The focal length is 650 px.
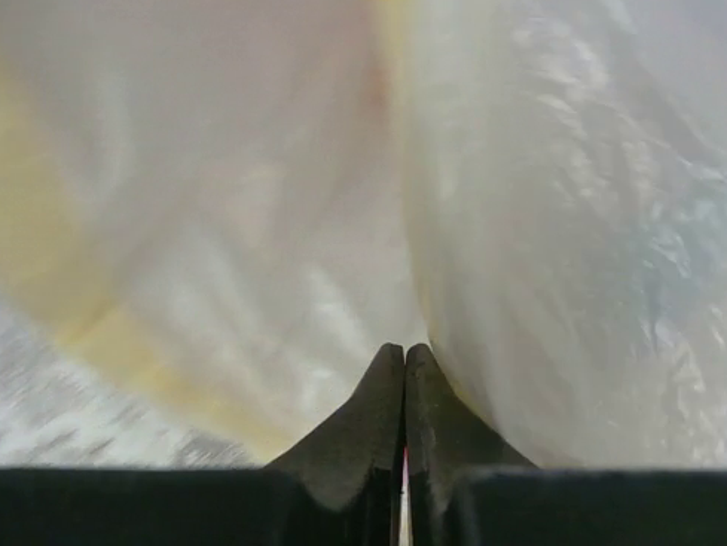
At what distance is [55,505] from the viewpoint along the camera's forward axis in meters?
0.033

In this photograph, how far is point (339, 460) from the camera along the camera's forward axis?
0.266 feet

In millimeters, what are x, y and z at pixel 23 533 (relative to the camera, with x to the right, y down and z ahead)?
(-17, 13, 32)

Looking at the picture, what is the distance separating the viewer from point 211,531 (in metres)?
0.032

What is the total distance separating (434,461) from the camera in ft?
0.262

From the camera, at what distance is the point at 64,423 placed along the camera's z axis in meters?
0.438

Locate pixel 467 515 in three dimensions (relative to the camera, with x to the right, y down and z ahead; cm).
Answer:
(0.6, 1.3, 3.5)

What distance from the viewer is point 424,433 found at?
0.091 metres

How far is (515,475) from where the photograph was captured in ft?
0.109

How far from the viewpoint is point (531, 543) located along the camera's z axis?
1.18 inches

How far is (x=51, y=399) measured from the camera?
443mm

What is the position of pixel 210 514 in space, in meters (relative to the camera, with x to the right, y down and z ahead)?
(-0.008, 0.012, 0.032)
